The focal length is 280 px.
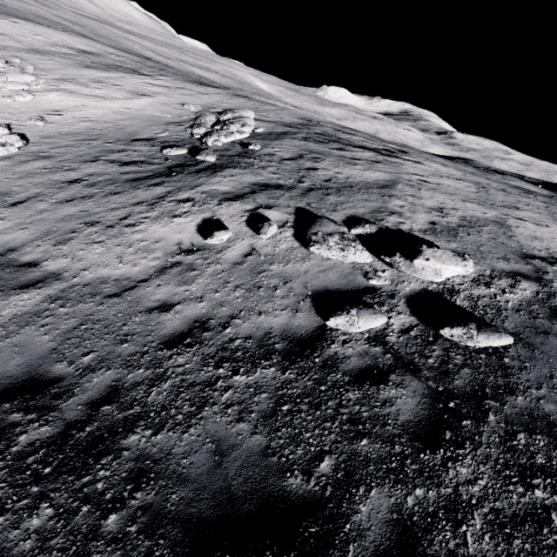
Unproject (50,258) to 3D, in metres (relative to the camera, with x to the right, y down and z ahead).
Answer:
(-5.98, -0.51, 7.29)

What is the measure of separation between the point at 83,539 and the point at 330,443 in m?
2.94

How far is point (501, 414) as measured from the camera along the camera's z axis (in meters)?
3.93

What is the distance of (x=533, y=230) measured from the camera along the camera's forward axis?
10.2 m

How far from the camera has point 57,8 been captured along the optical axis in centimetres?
6644

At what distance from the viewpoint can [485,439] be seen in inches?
144

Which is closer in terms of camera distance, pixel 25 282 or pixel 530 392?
pixel 530 392

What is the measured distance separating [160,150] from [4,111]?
32.6ft

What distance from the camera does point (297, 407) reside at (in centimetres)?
407

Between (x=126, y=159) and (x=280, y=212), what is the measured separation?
8135 millimetres

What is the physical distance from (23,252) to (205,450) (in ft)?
25.2

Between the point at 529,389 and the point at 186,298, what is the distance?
6201 mm

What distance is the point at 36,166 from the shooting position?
36.9ft

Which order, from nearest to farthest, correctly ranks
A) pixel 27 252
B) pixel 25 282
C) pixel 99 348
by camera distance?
pixel 99 348, pixel 25 282, pixel 27 252

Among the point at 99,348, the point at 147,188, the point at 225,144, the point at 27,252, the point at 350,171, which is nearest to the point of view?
the point at 99,348

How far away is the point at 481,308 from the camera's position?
5.79 m

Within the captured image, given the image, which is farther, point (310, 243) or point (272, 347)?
point (310, 243)

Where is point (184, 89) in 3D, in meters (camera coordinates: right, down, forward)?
(-7.43, -15.04, 22.12)

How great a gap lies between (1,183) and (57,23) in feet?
200

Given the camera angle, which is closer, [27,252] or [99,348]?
[99,348]

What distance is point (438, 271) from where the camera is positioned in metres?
6.12

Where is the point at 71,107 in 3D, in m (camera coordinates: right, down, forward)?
(-11.96, -9.89, 16.11)

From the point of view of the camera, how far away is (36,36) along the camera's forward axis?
961 inches
